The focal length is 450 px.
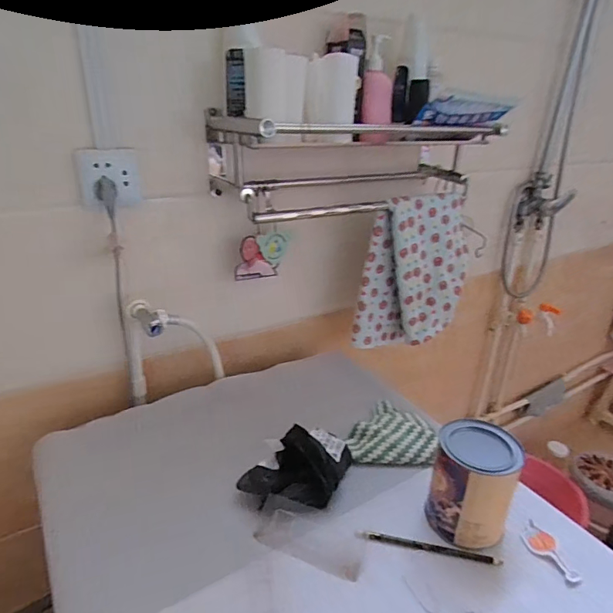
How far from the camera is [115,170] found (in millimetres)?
693

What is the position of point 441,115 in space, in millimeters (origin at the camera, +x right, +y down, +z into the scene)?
(231, -328, 777)

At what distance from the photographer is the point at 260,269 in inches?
33.62

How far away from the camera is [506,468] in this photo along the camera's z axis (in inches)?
20.70

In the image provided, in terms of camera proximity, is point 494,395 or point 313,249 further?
point 494,395

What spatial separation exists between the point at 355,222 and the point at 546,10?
737 mm

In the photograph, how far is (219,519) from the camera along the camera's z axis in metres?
0.576

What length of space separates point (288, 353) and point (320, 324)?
0.099 m

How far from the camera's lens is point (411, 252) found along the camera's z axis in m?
0.903

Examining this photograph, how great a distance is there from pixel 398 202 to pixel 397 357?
0.564 meters

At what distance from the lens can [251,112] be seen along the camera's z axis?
2.264 feet

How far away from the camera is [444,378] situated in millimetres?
1369

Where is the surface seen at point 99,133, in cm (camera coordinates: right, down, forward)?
(-30.9, -25.8, 67.4)

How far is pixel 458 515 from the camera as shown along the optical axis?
544 millimetres

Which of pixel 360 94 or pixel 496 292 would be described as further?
pixel 496 292

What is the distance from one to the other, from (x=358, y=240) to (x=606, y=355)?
4.898 ft

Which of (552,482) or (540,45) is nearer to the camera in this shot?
(540,45)

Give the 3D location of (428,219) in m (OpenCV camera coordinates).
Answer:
(0.247, -0.175, 0.912)

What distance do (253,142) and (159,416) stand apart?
456 mm

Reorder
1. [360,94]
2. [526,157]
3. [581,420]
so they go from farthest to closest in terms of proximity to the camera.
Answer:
[581,420]
[526,157]
[360,94]

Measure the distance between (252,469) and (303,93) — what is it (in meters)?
0.559

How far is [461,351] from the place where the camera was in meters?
1.372

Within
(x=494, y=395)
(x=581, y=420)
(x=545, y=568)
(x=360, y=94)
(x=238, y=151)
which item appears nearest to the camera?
(x=545, y=568)
